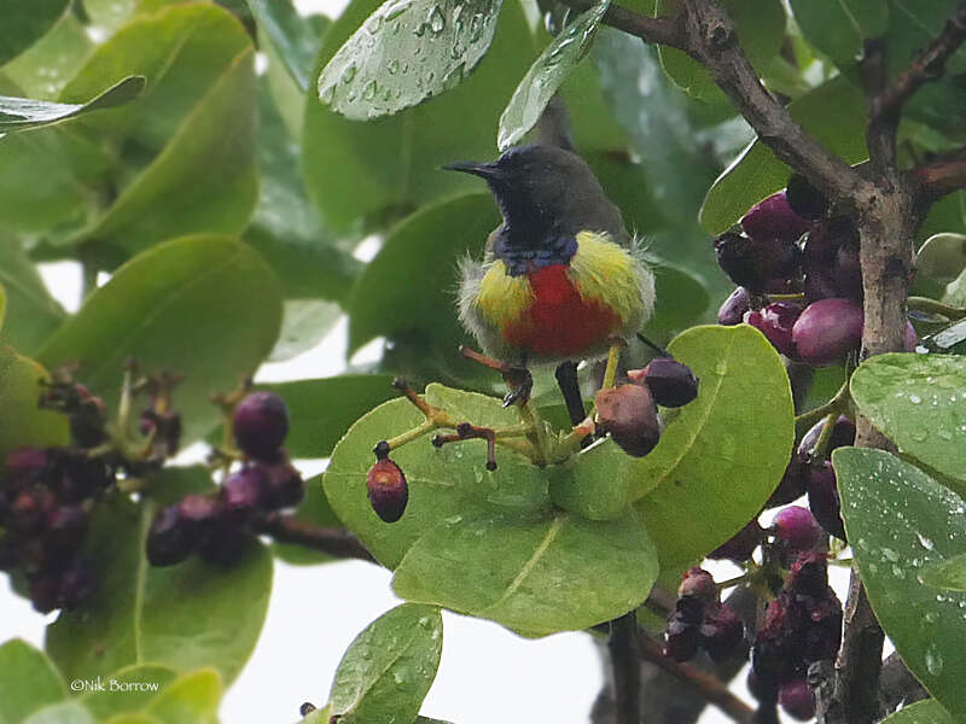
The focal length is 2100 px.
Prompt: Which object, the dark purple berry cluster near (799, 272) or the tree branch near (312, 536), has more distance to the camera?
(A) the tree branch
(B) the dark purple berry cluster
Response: A

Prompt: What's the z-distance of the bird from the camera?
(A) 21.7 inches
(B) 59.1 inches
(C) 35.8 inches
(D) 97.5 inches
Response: A

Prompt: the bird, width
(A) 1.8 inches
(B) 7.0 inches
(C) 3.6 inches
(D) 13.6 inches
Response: A

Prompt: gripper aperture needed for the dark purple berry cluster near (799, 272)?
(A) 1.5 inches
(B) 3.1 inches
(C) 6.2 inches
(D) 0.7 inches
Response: A

